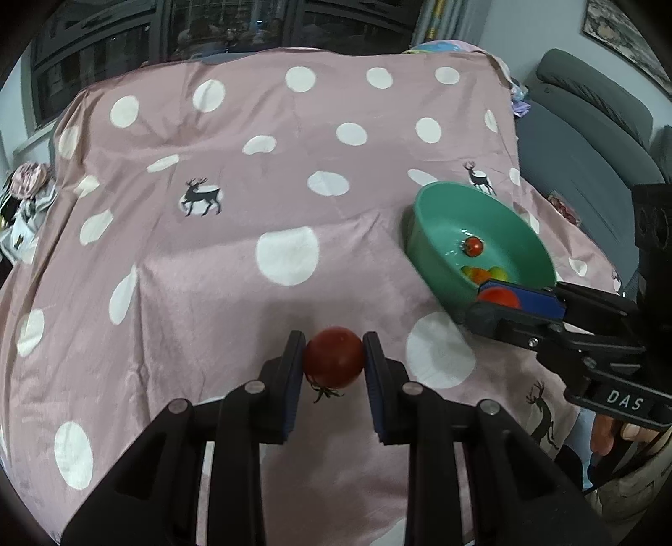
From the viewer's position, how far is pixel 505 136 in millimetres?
529

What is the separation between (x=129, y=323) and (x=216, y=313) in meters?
0.088

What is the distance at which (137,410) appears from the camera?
0.418 feet

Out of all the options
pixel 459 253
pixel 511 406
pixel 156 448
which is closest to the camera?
pixel 156 448

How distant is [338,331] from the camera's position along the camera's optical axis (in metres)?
0.112

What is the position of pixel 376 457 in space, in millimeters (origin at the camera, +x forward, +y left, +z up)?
(162, -31, -142)

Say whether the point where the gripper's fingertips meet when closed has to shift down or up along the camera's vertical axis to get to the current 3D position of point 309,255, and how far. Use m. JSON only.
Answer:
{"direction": "up", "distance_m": 0.055}

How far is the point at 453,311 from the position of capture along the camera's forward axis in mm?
240

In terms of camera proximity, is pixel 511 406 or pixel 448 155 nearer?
pixel 511 406

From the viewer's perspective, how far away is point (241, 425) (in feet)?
0.192

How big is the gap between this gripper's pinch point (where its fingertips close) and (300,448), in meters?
0.107

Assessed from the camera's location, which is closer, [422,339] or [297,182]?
[422,339]

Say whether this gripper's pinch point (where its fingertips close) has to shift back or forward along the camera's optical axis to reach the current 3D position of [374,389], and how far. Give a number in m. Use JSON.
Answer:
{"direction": "back", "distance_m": 0.046}

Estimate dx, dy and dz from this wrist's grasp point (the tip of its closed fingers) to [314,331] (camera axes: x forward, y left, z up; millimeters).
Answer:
(104, 21, -18)

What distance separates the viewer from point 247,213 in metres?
0.321

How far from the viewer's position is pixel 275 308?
0.797 ft

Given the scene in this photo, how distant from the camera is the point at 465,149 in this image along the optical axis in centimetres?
53.5

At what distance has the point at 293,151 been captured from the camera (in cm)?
44.0

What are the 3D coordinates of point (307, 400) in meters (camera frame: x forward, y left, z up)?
(0.191, 0.024, -0.101)

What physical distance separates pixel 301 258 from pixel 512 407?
0.274 meters

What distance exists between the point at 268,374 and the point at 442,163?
605 millimetres

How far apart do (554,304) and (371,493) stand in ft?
0.589

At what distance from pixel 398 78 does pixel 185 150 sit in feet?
1.737

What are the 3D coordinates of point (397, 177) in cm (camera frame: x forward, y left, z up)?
(44.6, -11.1, 18.1)

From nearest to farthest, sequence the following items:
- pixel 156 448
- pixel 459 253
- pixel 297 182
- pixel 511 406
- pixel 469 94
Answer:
pixel 156 448, pixel 511 406, pixel 459 253, pixel 297 182, pixel 469 94

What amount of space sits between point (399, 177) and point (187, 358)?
0.438 m

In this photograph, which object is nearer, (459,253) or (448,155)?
(459,253)
